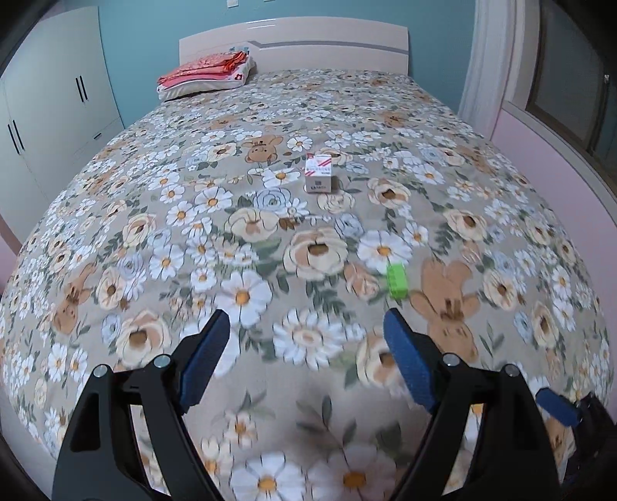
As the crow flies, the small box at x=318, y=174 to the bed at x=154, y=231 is 30.6 centimeters.
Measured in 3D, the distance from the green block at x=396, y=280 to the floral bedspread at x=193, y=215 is 34.3 centimeters.
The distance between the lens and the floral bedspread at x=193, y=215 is 38.2 centimeters.
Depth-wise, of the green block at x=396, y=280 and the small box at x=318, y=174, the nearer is the green block.
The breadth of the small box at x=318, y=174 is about 4.6 centimeters.
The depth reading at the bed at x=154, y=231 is 36.0 centimeters.
